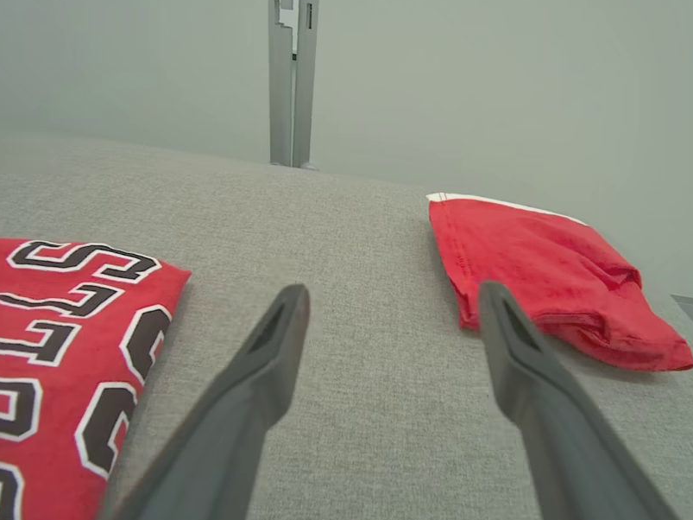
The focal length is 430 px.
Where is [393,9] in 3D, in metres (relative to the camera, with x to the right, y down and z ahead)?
(0.073, -0.392, 0.662)

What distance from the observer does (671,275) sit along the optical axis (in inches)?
34.01

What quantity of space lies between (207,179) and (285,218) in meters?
0.107

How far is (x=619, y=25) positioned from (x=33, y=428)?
846 mm

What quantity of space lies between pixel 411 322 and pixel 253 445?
21.4 centimetres

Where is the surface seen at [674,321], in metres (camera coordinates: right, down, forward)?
(0.265, 0.050, 0.323)

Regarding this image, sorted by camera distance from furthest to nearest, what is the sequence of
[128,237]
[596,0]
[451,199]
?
[596,0]
[451,199]
[128,237]

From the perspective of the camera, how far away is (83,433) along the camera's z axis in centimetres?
17.6

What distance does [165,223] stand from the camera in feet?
1.129

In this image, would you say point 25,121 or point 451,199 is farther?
point 25,121

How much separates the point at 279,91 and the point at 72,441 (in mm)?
673

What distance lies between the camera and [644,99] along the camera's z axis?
689mm

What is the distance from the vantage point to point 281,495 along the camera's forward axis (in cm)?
19.2

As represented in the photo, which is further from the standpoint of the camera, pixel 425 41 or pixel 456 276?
pixel 425 41

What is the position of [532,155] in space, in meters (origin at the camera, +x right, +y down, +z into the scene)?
(0.339, -0.192, 0.758)

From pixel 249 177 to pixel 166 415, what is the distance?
281mm

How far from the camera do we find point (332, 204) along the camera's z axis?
16.07 inches

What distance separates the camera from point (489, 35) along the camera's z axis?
66.5 centimetres

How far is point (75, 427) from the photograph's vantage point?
176mm

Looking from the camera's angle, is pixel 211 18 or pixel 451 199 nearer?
pixel 451 199

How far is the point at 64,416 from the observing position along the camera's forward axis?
0.176 m

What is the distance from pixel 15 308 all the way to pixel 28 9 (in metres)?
0.741

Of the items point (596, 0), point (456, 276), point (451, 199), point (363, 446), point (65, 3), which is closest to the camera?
point (363, 446)
